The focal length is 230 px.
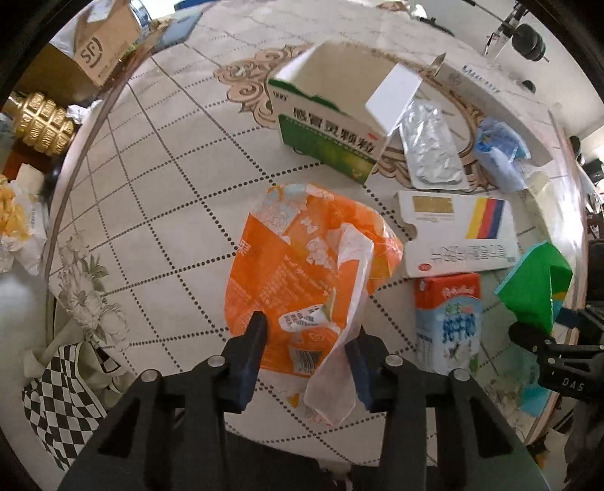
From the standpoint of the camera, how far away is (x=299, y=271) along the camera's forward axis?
115mm

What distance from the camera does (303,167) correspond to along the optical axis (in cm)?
20.5

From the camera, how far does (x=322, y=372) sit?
10.0 centimetres

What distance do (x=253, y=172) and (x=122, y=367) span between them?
0.890 ft

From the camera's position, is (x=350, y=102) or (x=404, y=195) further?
(x=404, y=195)

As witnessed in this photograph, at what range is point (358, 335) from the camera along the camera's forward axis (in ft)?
0.318

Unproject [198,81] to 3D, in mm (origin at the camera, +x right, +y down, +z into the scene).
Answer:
(-145, -243, 227)

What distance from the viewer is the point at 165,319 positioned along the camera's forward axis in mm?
193

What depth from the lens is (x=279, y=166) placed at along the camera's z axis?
0.206m

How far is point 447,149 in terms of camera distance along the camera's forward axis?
0.667ft

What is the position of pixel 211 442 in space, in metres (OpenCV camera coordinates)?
(-0.024, 0.049, 0.043)

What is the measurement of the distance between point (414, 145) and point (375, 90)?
0.092 metres

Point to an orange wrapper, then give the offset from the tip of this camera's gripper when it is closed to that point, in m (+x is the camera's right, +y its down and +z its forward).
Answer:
(302, 272), offset (0.000, -0.027, -0.016)

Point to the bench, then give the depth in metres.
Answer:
(159, 212), 0.206 metres

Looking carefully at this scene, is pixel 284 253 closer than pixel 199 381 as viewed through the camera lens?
No

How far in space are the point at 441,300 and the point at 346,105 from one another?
166mm

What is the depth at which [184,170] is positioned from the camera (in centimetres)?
20.9

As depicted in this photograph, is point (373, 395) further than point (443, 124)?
No

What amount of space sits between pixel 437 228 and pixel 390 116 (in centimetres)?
11.4
